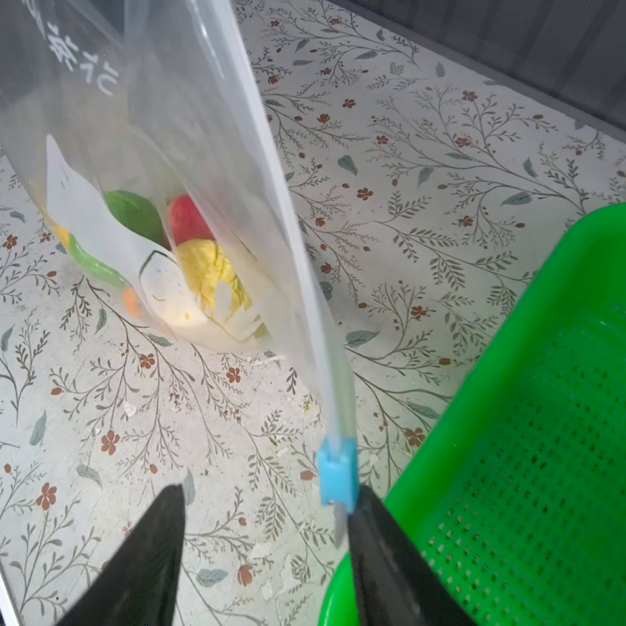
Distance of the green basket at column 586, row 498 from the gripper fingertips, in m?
0.294 m

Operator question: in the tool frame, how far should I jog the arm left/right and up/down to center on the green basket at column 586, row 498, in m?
0.233 m right and 0.145 m down

